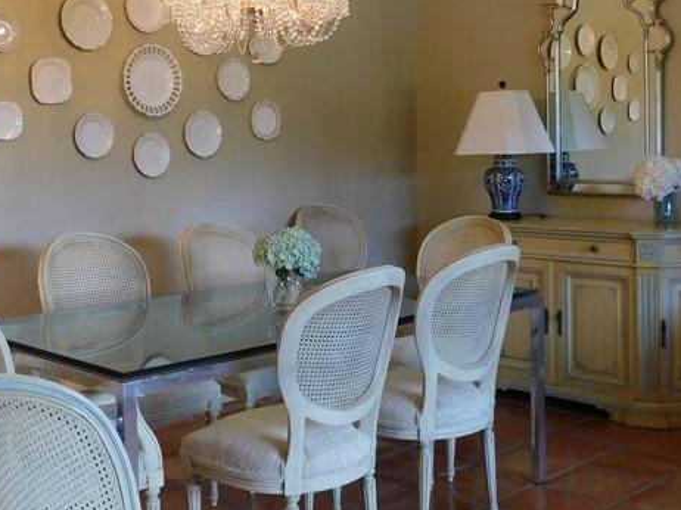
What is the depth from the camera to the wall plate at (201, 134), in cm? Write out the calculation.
Edge pixels: (202, 109), (202, 159)
Physical size parallel to the image plane: about 24.4 cm
Size in pixels = 159 - 109 = 50 px
Focal length: about 1000 px
Distance = focal length * physical size / size in pixels = 1000 * 24.4 / 50 = 488.0 cm
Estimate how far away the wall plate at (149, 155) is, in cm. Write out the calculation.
Edge pixels: (151, 131), (151, 179)
Physical size parallel to the image plane: about 22.0 cm
Size in pixels = 179 - 131 = 48 px
Distance = focal length * physical size / size in pixels = 1000 * 22.0 / 48 = 458.3 cm
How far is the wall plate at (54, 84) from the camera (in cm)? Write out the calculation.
Edge pixels: (51, 56), (51, 105)
Physical size parallel to the image plane: about 21.0 cm
Size in pixels = 105 - 56 = 49 px
Distance = focal length * physical size / size in pixels = 1000 * 21.0 / 49 = 428.6 cm
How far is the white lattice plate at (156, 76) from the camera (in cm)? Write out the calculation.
Edge pixels: (152, 43), (152, 118)
Physical size parallel to the image plane: about 35.2 cm
Size in pixels = 118 - 43 = 75 px
Distance = focal length * physical size / size in pixels = 1000 * 35.2 / 75 = 469.3 cm
